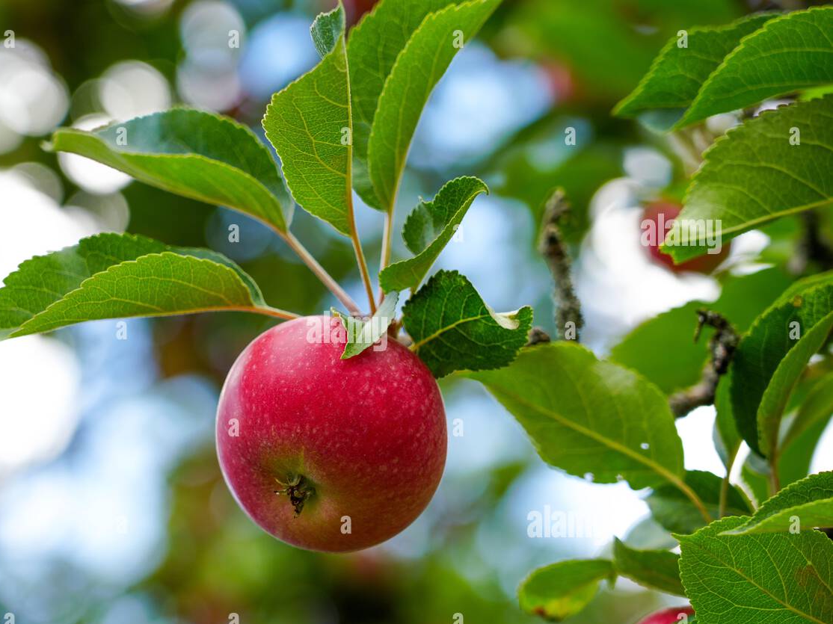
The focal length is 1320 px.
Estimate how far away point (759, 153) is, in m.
0.389
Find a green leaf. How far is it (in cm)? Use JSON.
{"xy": [113, 286], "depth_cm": 37.3}
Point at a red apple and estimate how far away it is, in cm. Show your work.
Location: (330, 436)
Edge pixels: (235, 362), (424, 508)
Size in pixels = √((424 − 235)² + (508 − 362)²) = 239 px
Actual size ≈ 7.2 cm
Distance = focal length × actual size ÷ size in pixels = 1320 × 7.2 ÷ 239 = 39.8 cm
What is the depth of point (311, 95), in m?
0.377
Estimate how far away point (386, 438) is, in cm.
38.8
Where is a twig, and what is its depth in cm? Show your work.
Location: (561, 266)
Edge pixels: (549, 194), (570, 340)
Size in pixels = √((570 − 549)² + (340 − 194)²) = 148 px
Actual size ≈ 5.3 cm
Distance = focal length × actual size ÷ size in pixels = 1320 × 5.3 ÷ 148 = 47.3 cm
